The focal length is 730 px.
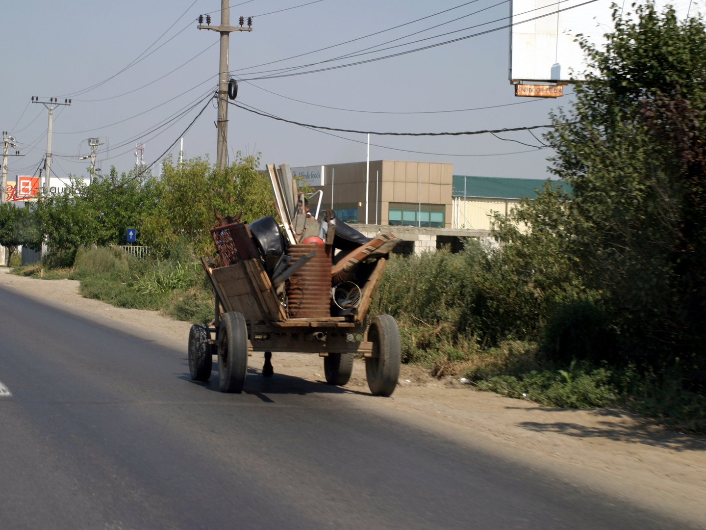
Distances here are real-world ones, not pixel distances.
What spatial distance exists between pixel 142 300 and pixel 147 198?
23596mm

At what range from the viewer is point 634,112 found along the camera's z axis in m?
9.24

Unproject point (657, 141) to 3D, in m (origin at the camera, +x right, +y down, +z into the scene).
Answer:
(3.50, -1.42, 8.50)

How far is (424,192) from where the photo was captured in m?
56.8

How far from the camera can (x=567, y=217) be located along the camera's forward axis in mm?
9786

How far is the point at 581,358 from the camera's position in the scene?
10.2 metres

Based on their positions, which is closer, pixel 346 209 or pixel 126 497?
pixel 126 497

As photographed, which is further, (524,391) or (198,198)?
(198,198)

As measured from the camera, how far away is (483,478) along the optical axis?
565cm

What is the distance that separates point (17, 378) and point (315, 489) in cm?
558

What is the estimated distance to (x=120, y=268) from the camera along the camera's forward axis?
32862 mm

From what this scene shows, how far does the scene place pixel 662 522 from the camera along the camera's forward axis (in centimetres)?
483

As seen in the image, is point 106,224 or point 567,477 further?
point 106,224

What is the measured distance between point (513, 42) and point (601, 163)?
13.0 metres

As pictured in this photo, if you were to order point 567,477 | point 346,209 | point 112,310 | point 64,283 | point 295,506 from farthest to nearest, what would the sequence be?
point 346,209
point 64,283
point 112,310
point 567,477
point 295,506

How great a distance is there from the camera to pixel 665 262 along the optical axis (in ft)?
27.6

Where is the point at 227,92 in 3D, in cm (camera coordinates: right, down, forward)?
(-410, -566, 2388)

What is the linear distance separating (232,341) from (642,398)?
4742 millimetres

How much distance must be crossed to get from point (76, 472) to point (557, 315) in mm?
7260

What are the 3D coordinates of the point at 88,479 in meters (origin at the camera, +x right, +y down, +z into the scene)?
(-1.86, 1.51, 5.11)

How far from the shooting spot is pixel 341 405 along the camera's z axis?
8366mm

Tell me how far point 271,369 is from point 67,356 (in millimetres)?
3458

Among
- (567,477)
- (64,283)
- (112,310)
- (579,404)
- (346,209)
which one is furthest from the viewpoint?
(346,209)
